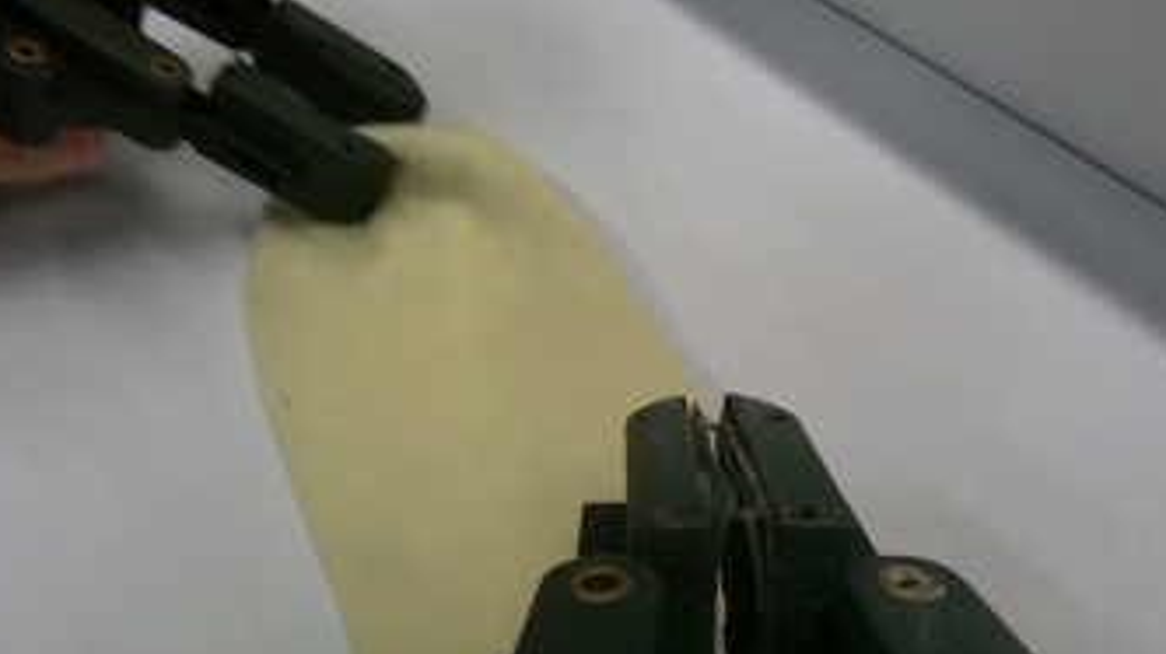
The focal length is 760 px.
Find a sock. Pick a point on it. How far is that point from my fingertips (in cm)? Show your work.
Where the fingertips would meet: pixel (699, 460), depth: about 11.2 cm
Sock: pixel (439, 379), depth: about 16.3 cm
Ahead = object depth - fingertip depth = 16.3 - 11.2 = 5.1 cm
Right of the fingertips: about -5.2 cm
Down from the fingertips: about -1.4 cm
Total distance = sqrt(ahead^2 + right^2 + down^2) = sqrt(5.1^2 + (-5.2)^2 + (-1.4)^2) = 7.4 cm
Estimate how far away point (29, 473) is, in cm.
16.6
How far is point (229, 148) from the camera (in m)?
0.167
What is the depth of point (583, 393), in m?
0.153
